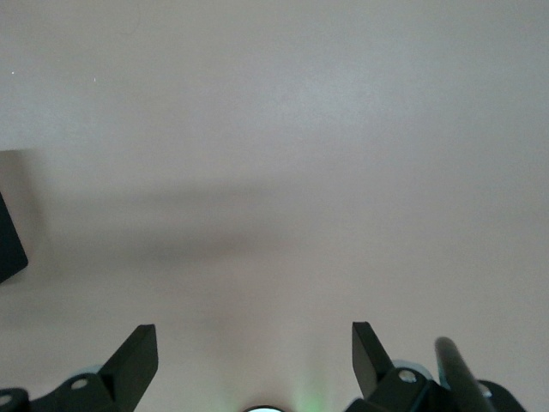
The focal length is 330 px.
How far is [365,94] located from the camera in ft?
1.831

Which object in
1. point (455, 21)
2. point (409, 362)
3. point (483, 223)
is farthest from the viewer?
point (409, 362)

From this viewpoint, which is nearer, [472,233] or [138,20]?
[138,20]

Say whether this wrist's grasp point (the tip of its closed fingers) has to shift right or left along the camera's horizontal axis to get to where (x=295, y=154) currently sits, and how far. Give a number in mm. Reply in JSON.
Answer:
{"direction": "right", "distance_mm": 44}

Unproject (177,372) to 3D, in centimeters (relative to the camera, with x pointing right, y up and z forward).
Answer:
(-20.1, -33.6, 67.3)

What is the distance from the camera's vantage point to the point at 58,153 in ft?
1.909

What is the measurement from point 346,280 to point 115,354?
54.6 cm

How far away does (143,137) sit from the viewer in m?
0.576

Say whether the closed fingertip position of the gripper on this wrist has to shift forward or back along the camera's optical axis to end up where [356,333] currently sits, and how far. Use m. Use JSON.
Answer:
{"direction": "back", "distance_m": 0.024}

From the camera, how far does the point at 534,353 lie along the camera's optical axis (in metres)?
0.658

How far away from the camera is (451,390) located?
0.335 feet

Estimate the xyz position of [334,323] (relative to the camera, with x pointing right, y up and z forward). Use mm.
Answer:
(112, -226, 647)

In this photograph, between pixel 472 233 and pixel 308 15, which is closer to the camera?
pixel 308 15

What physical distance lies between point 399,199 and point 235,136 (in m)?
0.311

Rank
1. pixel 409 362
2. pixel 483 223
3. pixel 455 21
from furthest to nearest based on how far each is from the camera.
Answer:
1. pixel 409 362
2. pixel 483 223
3. pixel 455 21

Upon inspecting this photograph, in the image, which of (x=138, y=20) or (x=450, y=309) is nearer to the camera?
(x=138, y=20)

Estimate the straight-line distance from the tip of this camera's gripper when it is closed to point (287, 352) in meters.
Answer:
0.550

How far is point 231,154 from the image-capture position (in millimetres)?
581

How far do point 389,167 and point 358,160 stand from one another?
58 millimetres

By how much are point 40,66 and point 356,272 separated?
658 mm

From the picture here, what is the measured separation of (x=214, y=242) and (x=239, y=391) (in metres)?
0.326

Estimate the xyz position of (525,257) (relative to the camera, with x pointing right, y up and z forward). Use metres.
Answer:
(0.466, -0.093, 0.616)

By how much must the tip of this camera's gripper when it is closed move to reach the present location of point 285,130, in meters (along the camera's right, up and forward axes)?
(0.025, 0.191, 0.408)

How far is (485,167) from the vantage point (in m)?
0.581

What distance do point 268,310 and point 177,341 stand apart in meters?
0.193

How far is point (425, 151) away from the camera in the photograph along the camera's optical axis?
57.7 cm

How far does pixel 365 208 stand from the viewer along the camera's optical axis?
599mm
